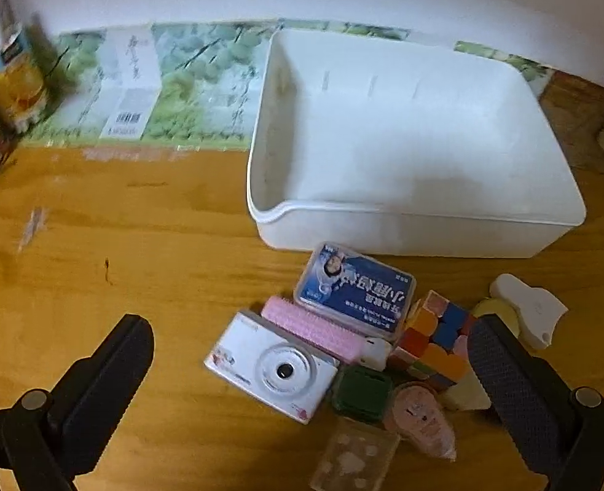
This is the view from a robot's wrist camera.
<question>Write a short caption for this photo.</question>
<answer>A robot gripper hovers over a cluster of small items beside an empty white bin on a wooden table.</answer>
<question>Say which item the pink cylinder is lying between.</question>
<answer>The pink cylinder lies between the silver camera and the blue box with white writing.</answer>
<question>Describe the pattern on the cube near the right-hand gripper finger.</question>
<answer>Coloured squares, including orange and blue</answer>
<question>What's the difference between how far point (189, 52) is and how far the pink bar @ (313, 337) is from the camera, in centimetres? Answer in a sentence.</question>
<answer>Depth difference is 11.9cm.</answer>
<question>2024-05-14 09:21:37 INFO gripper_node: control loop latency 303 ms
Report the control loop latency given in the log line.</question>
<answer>The control loop latency is 303 ms.</answer>
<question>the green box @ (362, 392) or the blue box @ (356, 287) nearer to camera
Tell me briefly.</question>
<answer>Closer: the green box</answer>
